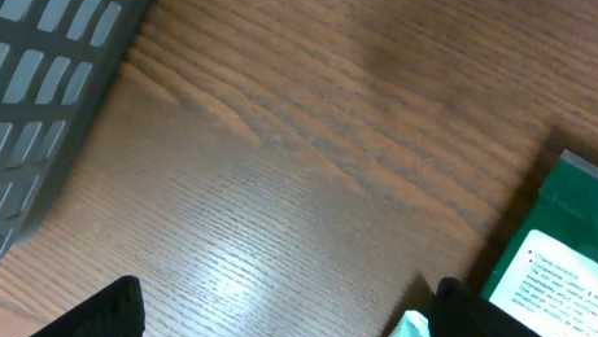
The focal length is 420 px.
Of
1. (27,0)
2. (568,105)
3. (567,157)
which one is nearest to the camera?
(27,0)

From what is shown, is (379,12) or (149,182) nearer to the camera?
(379,12)

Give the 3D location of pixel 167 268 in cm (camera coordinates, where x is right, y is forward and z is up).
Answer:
(-8.9, 28.6, -6.8)

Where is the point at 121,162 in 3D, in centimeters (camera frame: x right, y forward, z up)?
(-12.2, 28.4, 0.4)

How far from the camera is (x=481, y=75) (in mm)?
254

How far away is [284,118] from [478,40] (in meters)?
0.126

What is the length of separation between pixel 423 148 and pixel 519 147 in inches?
2.18

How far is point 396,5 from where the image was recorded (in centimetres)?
25.7

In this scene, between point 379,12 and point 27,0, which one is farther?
point 379,12

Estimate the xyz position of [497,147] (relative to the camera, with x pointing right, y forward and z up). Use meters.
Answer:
(0.119, 0.256, 0.013)

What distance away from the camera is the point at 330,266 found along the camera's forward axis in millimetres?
273

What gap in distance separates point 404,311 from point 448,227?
2.35 inches

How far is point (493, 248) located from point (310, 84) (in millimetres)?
149

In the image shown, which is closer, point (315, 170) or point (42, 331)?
point (42, 331)

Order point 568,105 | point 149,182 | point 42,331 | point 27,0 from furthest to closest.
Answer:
1. point 149,182
2. point 568,105
3. point 27,0
4. point 42,331

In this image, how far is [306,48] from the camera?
264 millimetres

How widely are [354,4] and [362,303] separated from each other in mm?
188

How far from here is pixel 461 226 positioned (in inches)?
10.29

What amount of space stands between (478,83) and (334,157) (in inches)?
3.82

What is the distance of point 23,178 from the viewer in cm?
22.7

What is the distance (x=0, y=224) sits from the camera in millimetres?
231

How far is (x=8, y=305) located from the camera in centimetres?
30.2

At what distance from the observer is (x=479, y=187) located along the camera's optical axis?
0.848ft
